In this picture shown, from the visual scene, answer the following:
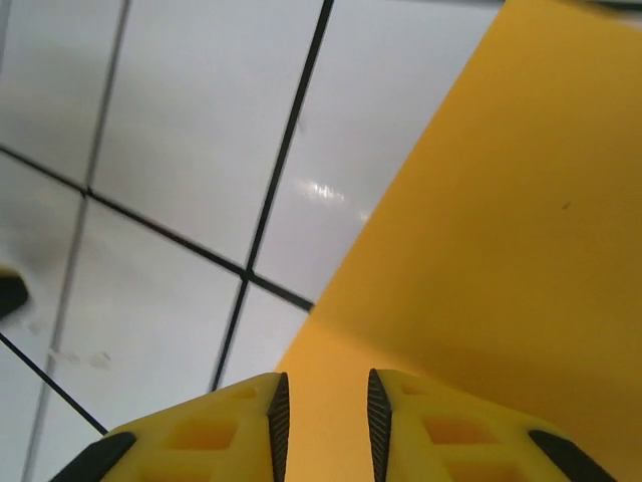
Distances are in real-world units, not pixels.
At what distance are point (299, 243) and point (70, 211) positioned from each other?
129 mm

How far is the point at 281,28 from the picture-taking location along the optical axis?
133 millimetres

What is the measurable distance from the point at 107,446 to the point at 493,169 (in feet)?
0.34

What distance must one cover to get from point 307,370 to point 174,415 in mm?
66

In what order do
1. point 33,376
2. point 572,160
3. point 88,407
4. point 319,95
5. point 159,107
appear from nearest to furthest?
point 572,160, point 319,95, point 159,107, point 88,407, point 33,376

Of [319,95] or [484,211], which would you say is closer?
[484,211]

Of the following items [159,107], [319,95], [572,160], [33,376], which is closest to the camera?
[572,160]

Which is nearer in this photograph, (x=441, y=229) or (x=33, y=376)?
(x=441, y=229)

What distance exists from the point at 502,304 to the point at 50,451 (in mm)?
231

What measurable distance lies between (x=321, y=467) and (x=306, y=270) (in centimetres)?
6.5

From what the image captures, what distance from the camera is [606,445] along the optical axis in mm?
94

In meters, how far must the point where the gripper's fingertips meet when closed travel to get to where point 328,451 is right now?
0.05

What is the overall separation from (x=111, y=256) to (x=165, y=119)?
6.6 cm

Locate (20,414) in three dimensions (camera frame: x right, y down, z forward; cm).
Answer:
(-16.5, 9.3, 21.6)

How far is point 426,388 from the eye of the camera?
0.259ft

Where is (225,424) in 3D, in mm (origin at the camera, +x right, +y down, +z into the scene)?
(-17, 31, 69)

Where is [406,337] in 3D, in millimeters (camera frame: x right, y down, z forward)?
(25, 27, 116)

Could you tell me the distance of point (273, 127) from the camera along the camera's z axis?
13.5 centimetres

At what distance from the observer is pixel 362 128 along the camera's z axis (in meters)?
0.12

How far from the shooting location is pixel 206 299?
0.496 ft

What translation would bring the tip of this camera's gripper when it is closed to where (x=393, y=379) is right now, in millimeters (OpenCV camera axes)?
(13, -6, -10)

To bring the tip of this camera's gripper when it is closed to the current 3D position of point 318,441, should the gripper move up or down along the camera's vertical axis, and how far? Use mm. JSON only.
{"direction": "down", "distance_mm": 30}

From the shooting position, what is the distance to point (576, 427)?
0.10 metres

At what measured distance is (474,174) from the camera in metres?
0.11

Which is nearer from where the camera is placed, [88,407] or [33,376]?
[88,407]

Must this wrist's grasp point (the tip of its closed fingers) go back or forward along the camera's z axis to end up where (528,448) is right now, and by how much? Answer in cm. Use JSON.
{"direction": "back", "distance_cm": 3.4}

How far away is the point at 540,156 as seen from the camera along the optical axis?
9.9 centimetres
